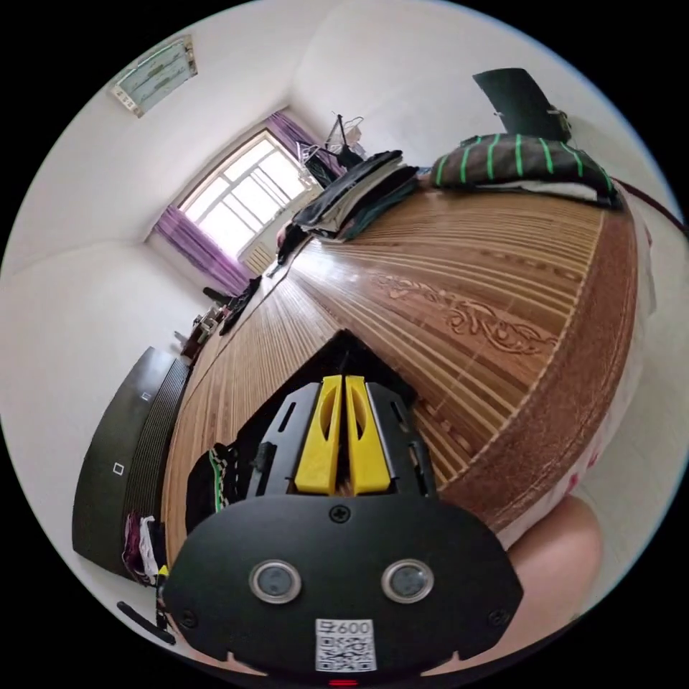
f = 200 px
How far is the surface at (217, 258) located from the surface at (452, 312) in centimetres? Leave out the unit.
446.4
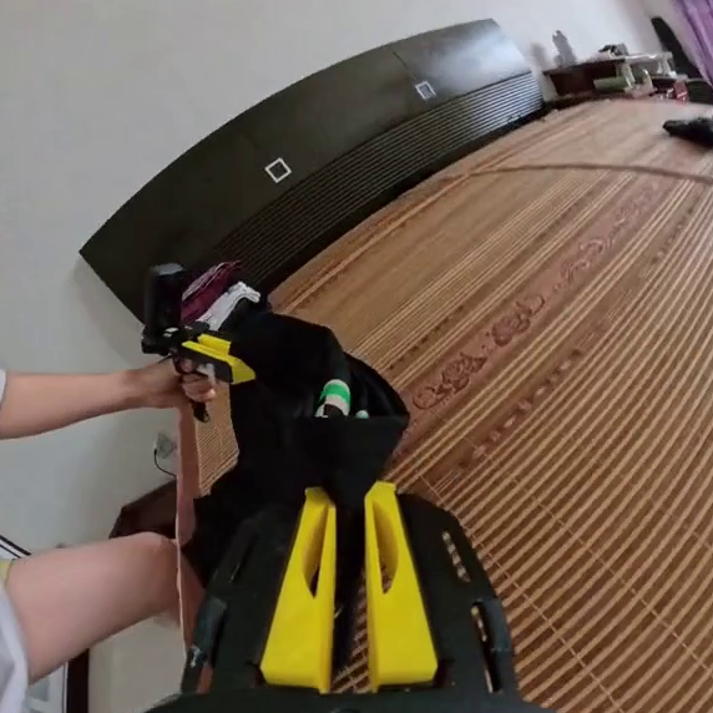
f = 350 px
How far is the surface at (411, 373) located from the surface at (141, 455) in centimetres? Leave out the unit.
159.0
